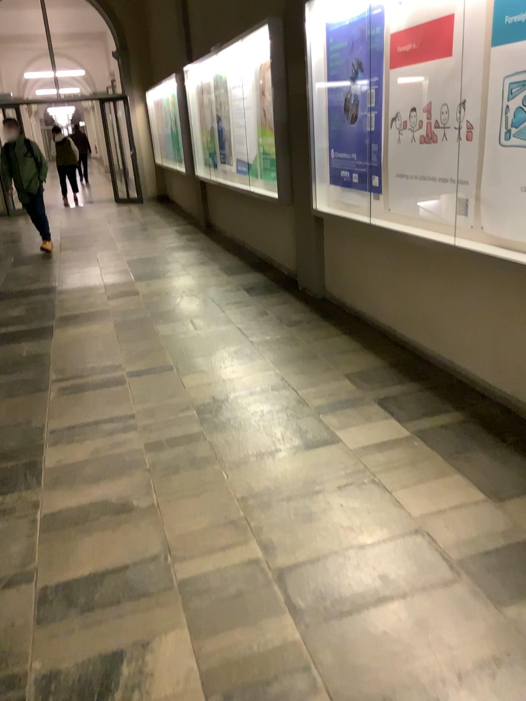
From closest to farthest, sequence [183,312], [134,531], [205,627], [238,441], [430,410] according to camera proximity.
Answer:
[205,627] → [134,531] → [238,441] → [430,410] → [183,312]

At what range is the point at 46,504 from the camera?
7.84 feet

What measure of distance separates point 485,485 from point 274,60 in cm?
394

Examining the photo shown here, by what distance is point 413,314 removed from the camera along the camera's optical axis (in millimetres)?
3619

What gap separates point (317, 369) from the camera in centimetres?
353

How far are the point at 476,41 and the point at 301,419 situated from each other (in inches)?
76.0

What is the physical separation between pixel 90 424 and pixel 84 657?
150cm

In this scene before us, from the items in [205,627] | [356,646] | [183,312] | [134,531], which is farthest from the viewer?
[183,312]

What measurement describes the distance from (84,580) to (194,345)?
2.21 meters

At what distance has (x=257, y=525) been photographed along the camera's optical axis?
216cm

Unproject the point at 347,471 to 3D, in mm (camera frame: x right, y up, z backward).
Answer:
(367, -546, -2480)

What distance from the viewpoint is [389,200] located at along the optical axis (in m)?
3.56

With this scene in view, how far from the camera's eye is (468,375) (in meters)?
3.09

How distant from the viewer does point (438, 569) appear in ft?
6.24

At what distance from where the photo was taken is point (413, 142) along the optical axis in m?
3.21

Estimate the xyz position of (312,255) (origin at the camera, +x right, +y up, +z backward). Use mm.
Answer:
(416, 726, -4793)

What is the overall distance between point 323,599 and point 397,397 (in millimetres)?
1522

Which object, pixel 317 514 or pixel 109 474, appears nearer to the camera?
pixel 317 514

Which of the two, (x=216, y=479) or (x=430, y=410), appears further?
(x=430, y=410)

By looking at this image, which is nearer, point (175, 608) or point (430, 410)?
point (175, 608)

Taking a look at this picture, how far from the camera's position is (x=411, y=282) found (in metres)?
3.60

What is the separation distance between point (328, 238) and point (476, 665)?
351 cm

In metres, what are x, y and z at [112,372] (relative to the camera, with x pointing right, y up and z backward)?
(-0.95, -0.19, -3.69)
